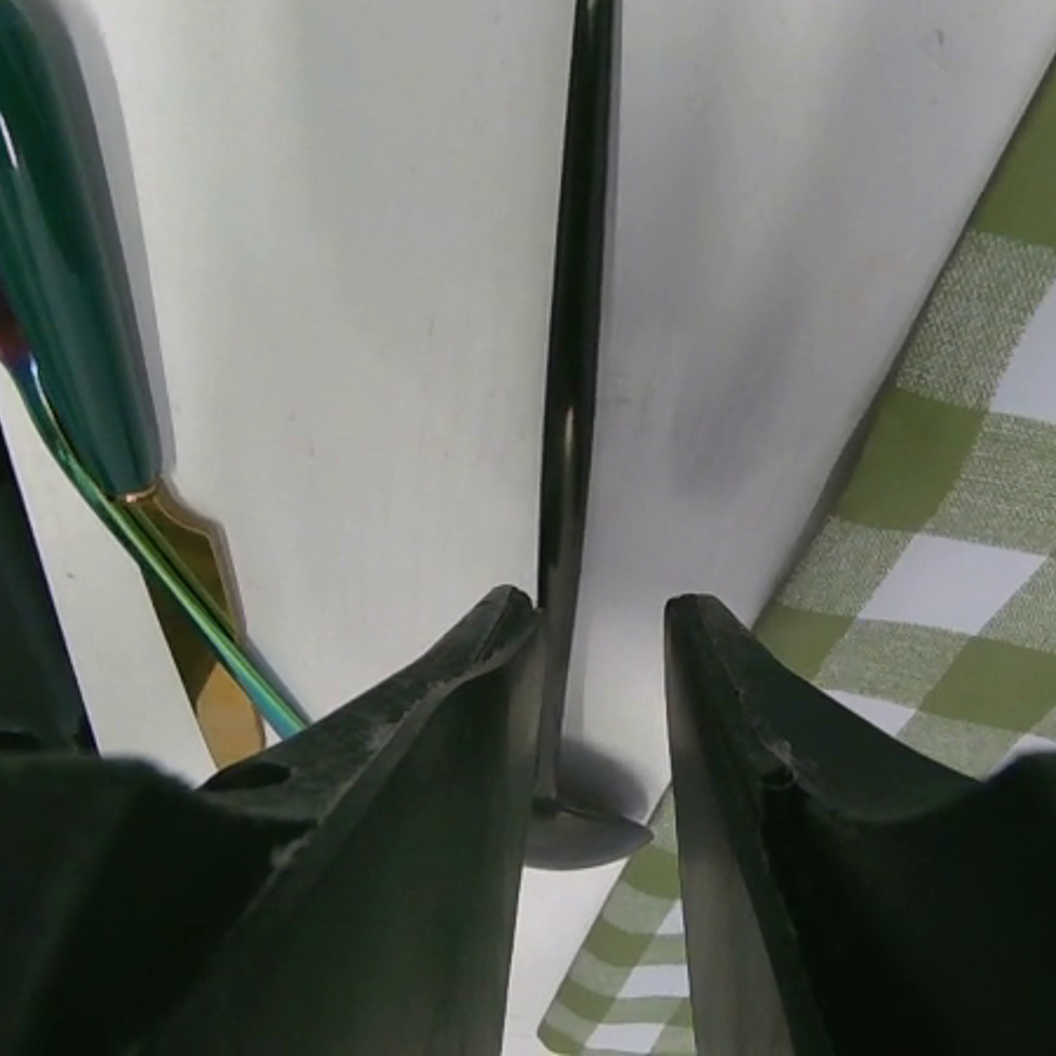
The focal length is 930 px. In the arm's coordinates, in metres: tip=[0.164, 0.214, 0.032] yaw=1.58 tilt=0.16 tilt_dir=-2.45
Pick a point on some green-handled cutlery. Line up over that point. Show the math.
Green-handled cutlery: at (22, 212)
Going straight down, the gripper lands at: (611, 528)
Gap right in the image ≈ -0.075 m
Gap up in the image ≈ 0.060 m
Image right, in the arm's axes = (cos(yaw), sin(yaw)) = (cos(1.58), sin(1.58)) = (-0.009, 1.000)
Image up, in the arm's axes = (-sin(yaw), cos(yaw)) = (-1.000, -0.009)
Move = gap right × image right + gap up × image up = -0.075 × (-0.009, 1.000) + 0.060 × (-1.000, -0.009) = (-0.059, -0.076) m
New position = tip + move = (0.164, 0.214) + (-0.059, -0.076) = (0.105, 0.138) m
Length of the move = √((-0.059)² + (-0.076)²) = 0.096 m
Lined up already (within 0.02 m)? 0.096 ≥ 0.02, so no
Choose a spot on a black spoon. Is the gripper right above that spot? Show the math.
Black spoon: at (576, 282)
Going straight down, the gripper lands at: (611, 528)
Gap right in the image ≈ -0.005 m
Gap up in the image ≈ 0.049 m
Image right, in the arm's axes = (cos(yaw), sin(yaw)) = (cos(1.58), sin(1.58)) = (-0.009, 1.000)
Image up, in the arm's axes = (-sin(yaw), cos(yaw)) = (-1.000, -0.009)
Move = gap right × image right + gap up × image up = -0.005 × (-0.009, 1.000) + 0.049 × (-1.000, -0.009) = (-0.049, -0.005) m
New position = tip + move = (0.164, 0.214) + (-0.049, -0.005) = (0.115, 0.209) m
Length of the move = √((-0.049)² + (-0.005)²) = 0.049 m
Lined up (within 0.02 m)? 0.049 ≥ 0.02, so no
